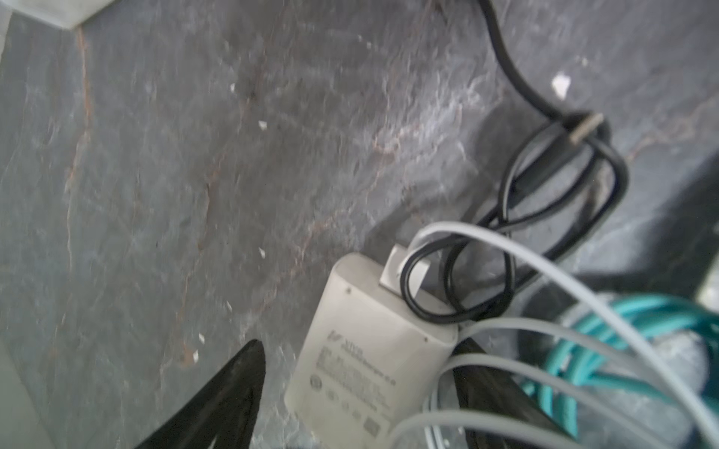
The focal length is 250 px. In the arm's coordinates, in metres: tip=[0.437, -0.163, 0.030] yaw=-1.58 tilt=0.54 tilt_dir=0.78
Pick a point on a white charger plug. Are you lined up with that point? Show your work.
White charger plug: pixel (373, 357)
Spot straight below the gripper: (357, 357)
Offset right in the image ≈ 0.009 m
Offset up in the image ≈ 0.007 m
Image right, in the arm's axes = (cos(yaw), sin(yaw)) = (cos(-1.58), sin(-1.58)) = (-0.009, -1.000)
Image up, in the arm's axes = (-sin(yaw), cos(yaw)) = (1.000, -0.009)
Move = offset right × image right + offset up × image up = 0.009 × (-0.009, -1.000) + 0.007 × (1.000, -0.009) = (0.007, -0.009) m
Goal = tip + move = (0.437, -0.163) + (0.007, -0.009) = (0.444, -0.172) m
Length of the move = √(0.007² + (-0.009)²) = 0.011 m
Lined up (within 0.02 m)? 0.011 < 0.02, so yes
